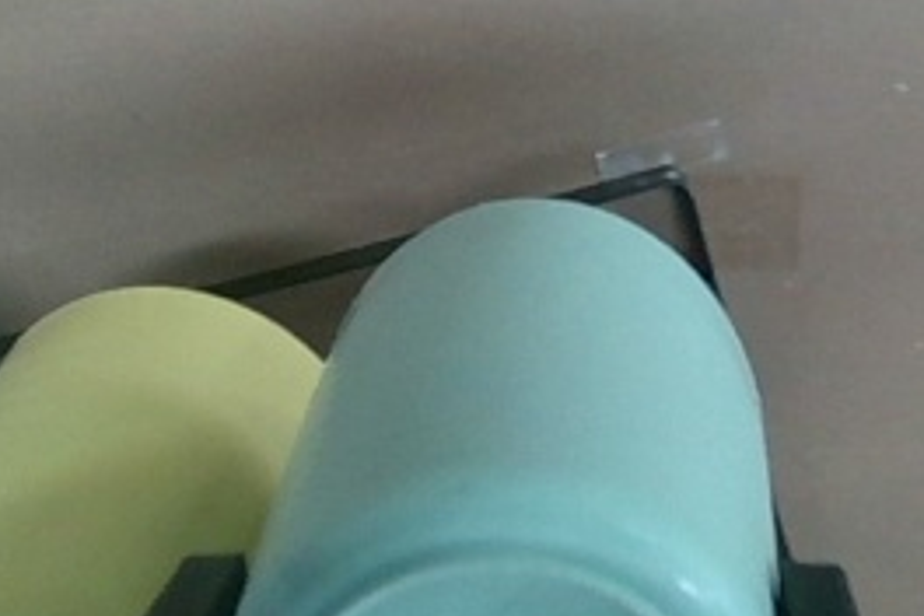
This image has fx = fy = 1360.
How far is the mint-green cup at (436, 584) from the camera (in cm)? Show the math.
True span ≈ 5.5 cm
Edge pixels: (250, 584), (775, 584)
Span in pixels = 775 - 250 = 525 px
Distance from the camera = focal length · true span / span in pixels = 1360 · 5.5 / 525 = 14.2 cm
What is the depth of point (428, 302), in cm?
18.5
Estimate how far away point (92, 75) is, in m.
0.307
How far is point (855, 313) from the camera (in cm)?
33.0
